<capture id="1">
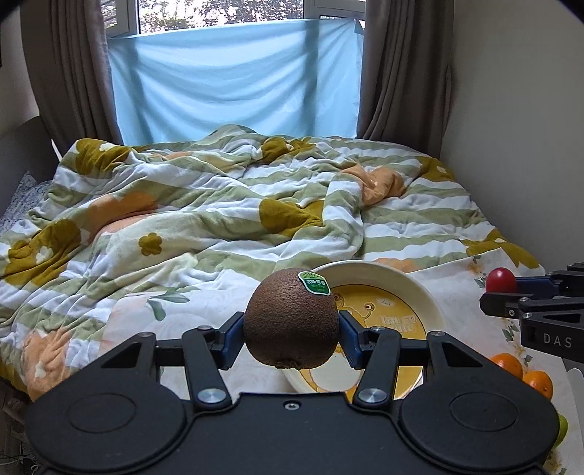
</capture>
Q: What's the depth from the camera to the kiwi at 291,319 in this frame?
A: roughly 11.2 cm
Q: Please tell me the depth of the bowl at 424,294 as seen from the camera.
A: roughly 30.0 cm
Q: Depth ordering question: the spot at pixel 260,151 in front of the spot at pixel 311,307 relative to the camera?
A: no
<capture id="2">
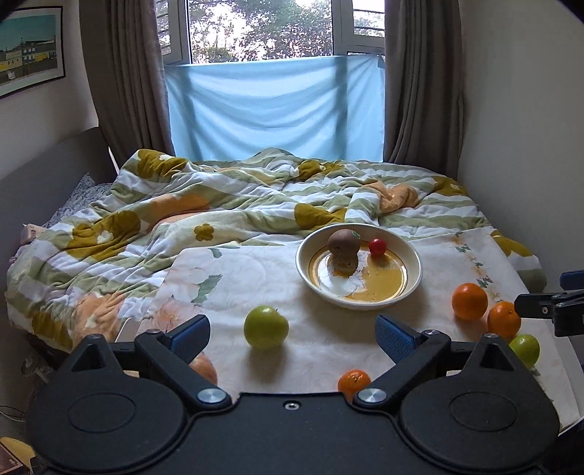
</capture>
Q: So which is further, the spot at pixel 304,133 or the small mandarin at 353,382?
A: the spot at pixel 304,133
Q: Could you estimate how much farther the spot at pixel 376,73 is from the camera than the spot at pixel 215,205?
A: roughly 27.4 cm
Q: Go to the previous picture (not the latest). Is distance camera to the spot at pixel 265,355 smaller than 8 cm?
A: no
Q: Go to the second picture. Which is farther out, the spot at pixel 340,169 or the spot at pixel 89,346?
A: the spot at pixel 340,169
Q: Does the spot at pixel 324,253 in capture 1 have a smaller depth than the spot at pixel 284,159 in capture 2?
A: yes
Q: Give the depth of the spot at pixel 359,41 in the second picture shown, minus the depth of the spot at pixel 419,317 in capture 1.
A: 82.7 cm
